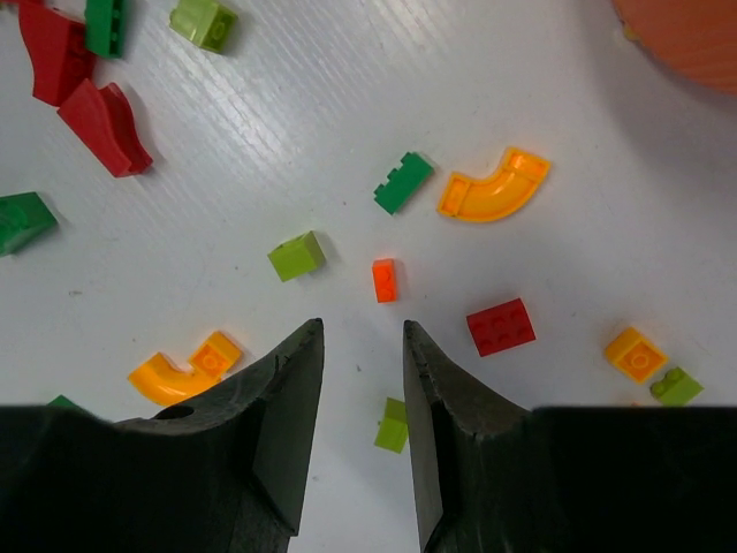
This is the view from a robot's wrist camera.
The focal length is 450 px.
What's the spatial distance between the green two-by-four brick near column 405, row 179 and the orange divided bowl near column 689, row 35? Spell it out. nine centimetres
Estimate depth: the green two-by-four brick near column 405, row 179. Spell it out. seventeen centimetres
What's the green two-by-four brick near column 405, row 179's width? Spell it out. one centimetre
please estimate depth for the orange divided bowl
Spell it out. eleven centimetres
